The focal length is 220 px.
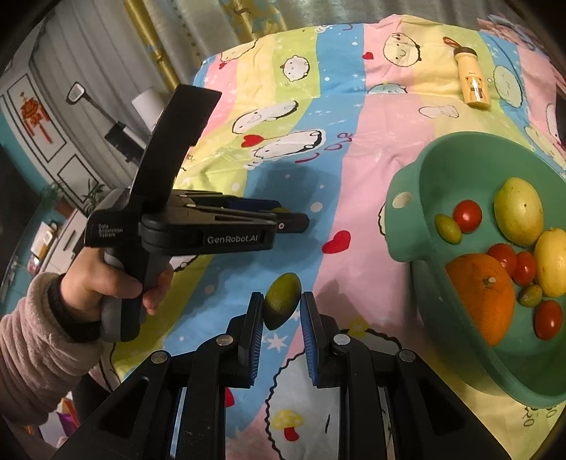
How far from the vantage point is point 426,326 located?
9.8cm

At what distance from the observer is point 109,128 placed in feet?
3.007

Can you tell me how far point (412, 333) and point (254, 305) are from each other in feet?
0.293

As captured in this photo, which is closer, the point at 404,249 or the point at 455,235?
the point at 404,249

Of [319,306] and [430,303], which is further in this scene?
[319,306]

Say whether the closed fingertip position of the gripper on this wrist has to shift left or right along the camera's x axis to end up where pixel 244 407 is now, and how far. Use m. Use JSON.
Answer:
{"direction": "left", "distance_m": 0.027}

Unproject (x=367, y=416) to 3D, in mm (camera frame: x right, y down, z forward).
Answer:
(23, 47, 41)

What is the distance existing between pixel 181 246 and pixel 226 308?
0.101 meters

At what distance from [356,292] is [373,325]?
31 mm

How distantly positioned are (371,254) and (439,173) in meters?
0.085

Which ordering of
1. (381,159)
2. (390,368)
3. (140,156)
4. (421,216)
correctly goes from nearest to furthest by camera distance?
(390,368) < (421,216) < (381,159) < (140,156)

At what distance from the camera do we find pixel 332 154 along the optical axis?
229mm

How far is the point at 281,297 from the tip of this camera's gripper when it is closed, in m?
0.018

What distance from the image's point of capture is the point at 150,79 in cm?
85.9

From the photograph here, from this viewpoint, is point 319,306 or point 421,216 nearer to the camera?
point 421,216

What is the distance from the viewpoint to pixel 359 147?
0.762 ft

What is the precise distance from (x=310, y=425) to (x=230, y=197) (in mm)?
196

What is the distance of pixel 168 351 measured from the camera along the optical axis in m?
0.173

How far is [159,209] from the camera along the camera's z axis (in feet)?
0.365

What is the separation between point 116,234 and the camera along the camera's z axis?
0.095 metres

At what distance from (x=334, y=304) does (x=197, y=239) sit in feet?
0.336

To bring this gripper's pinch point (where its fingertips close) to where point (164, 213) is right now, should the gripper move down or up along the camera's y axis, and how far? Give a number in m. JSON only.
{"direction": "up", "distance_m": 0.052}

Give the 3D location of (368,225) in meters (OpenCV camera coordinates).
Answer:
(0.072, -0.014, 0.171)

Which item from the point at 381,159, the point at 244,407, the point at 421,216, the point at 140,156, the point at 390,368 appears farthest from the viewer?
the point at 140,156

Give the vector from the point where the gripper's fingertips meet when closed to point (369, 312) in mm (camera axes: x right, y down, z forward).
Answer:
(54, 7, -7)

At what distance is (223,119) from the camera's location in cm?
51.9

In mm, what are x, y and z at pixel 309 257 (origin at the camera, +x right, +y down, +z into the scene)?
(25, 13, 192)
